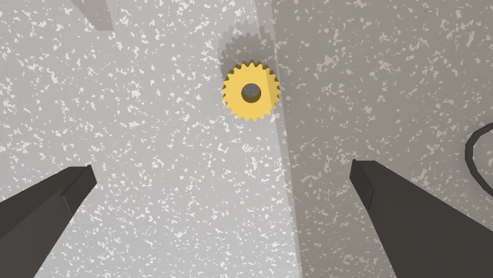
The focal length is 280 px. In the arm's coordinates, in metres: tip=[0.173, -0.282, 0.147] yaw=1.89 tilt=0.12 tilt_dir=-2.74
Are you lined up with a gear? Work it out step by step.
Gear: pixel (246, 101)
Spot straight below the gripper: (232, 121)
Offset right in the picture ≈ 0.008 m
Offset up in the picture ≈ 0.013 m
Picture right, in the arm's axes = (cos(yaw), sin(yaw)) = (cos(1.89), sin(1.89)) = (-0.314, 0.949)
Picture up, in the arm's axes = (-sin(yaw), cos(yaw)) = (-0.949, -0.314)
Move = offset right · picture right + offset up · picture up = 0.008 · (-0.314, 0.949) + 0.013 · (-0.949, -0.314) = (-0.015, 0.004) m
Target = tip + move = (0.173, -0.282) + (-0.015, 0.004) = (0.158, -0.278) m
Distance to move = √((-0.015)² + 0.004²) = 0.016 m
Lined up (within 0.02 m)? 0.016 < 0.02, so yes
